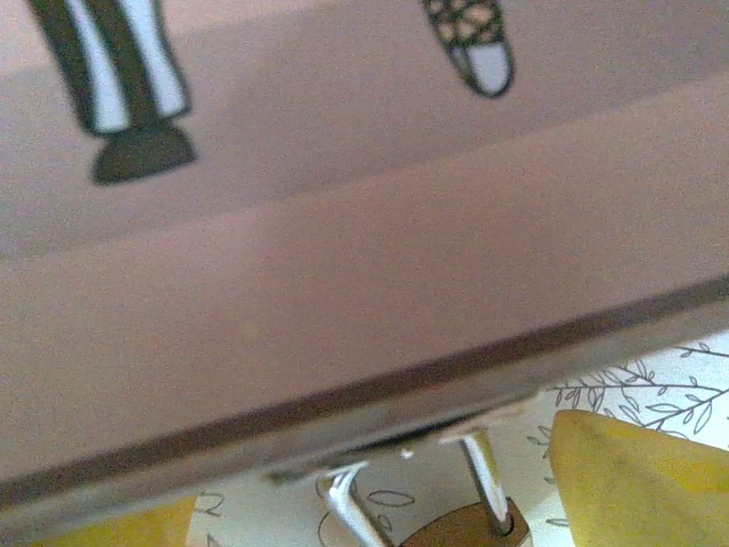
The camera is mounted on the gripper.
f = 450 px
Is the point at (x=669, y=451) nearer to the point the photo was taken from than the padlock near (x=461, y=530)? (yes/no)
yes
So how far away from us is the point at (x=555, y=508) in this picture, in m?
0.107
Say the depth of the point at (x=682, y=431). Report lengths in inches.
4.4
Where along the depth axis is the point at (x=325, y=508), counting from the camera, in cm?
10.5
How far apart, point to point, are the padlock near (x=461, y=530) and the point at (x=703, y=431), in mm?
67
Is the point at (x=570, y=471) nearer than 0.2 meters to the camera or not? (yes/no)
yes
